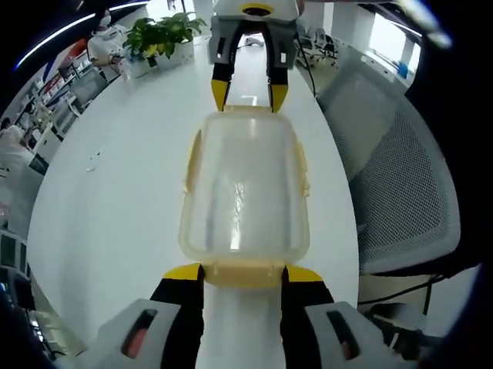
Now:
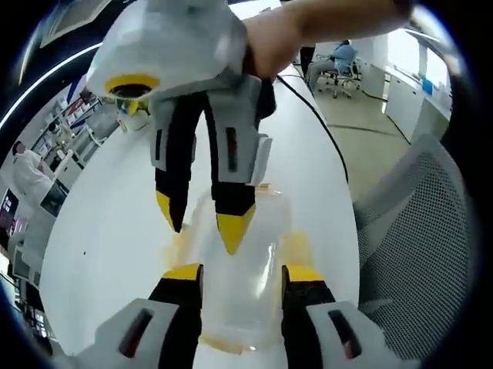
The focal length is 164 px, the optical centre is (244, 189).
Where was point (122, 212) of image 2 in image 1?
[146, 113]
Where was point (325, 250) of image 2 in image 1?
[303, 110]
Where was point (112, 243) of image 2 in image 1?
[136, 132]
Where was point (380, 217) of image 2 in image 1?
[333, 99]
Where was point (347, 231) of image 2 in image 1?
[315, 106]
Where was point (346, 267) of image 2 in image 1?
[318, 118]
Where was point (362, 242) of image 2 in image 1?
[326, 117]
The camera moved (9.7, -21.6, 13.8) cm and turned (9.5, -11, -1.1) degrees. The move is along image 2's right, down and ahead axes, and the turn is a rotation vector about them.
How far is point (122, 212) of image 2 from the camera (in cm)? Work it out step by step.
Same point in image 1: (146, 113)
Lens distortion: too large to triangulate
Depth ≈ 31.7 cm
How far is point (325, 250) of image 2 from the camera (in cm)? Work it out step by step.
Same point in image 1: (303, 110)
Lens distortion: too large to triangulate
Depth ≈ 19.6 cm
